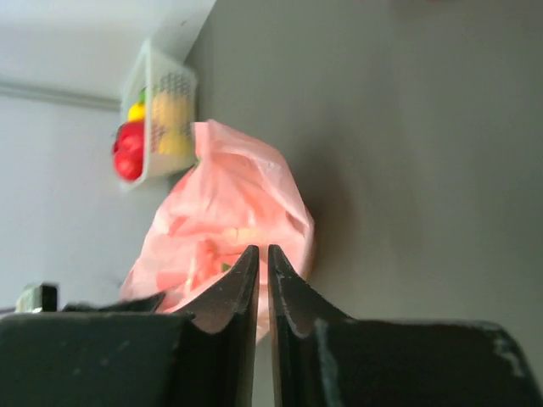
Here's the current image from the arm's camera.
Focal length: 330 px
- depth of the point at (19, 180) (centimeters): 77
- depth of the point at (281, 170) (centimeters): 26
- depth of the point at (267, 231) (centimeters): 28
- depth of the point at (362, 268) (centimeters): 29
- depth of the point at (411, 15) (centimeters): 25
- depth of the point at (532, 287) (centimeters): 18
